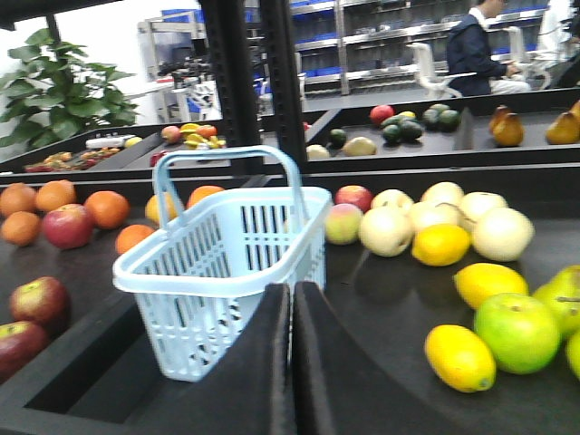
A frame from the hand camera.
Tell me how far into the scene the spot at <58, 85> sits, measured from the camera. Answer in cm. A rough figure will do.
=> 287 cm
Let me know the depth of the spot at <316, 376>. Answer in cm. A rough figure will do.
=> 8 cm
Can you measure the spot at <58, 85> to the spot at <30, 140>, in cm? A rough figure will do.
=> 39 cm
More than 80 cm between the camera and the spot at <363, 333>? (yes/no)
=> No
